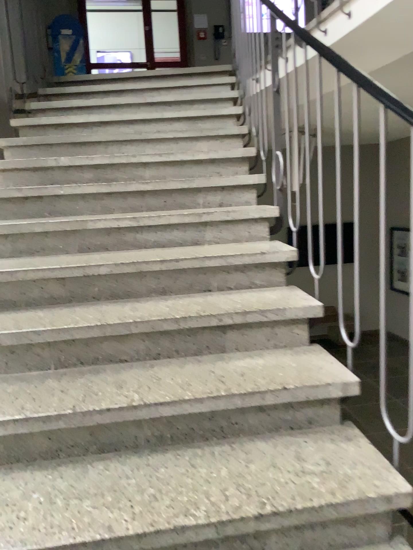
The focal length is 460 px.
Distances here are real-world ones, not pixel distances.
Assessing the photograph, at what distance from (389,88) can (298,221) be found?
2018 mm

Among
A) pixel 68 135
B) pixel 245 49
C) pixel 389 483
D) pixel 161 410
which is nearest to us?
pixel 389 483

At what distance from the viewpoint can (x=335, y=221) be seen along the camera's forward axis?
1.53 m

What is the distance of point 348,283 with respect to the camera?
1478 millimetres

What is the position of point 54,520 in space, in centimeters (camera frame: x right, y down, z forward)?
(-36, 59, 107)

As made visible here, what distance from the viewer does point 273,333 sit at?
1640mm

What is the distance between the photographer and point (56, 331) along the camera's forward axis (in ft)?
5.09

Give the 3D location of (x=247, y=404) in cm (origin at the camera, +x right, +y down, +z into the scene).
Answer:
(12, 40, 133)

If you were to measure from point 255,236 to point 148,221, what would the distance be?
0.52 metres

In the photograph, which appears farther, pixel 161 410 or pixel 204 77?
pixel 204 77

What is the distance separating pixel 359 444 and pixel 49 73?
13.5 feet

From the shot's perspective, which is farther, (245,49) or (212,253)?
(245,49)

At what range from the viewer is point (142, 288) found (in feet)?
6.07

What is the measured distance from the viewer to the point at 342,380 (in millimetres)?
1380

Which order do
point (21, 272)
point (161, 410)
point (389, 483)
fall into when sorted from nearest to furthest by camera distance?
point (389, 483), point (161, 410), point (21, 272)

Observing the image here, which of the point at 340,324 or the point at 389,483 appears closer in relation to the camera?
the point at 389,483

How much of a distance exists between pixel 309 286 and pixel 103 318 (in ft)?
2.75

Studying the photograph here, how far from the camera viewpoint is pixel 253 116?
2.80m

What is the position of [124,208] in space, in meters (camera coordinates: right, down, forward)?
(-0.41, -0.31, 2.31)

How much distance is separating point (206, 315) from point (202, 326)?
40mm

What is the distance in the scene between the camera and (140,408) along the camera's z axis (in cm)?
130

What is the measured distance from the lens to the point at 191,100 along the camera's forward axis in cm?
342

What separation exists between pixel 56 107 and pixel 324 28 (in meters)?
2.01
